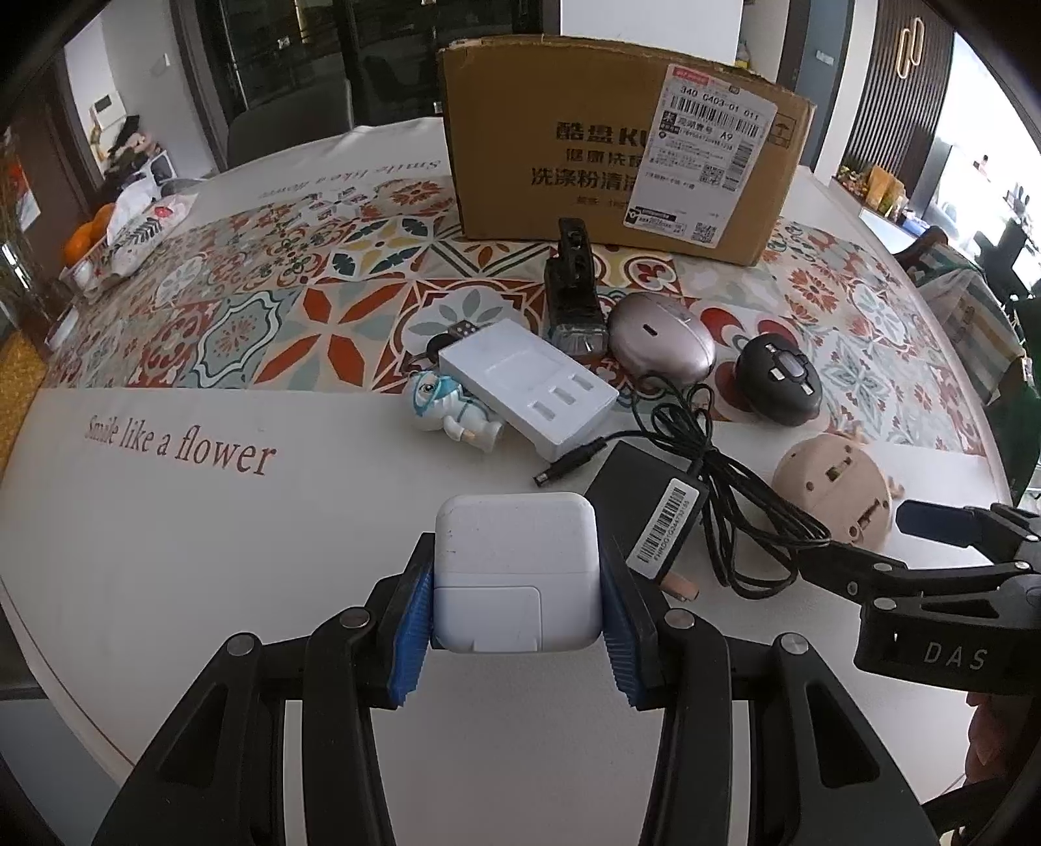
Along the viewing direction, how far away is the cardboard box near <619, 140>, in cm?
18.1 centimetres.
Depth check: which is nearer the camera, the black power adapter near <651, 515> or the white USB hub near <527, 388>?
The black power adapter.
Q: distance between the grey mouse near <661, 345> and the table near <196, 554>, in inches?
10.4 inches.
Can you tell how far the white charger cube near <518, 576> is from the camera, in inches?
3.7 inches.
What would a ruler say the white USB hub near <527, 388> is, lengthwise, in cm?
7.7 centimetres.
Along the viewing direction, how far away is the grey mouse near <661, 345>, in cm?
18.0 centimetres.
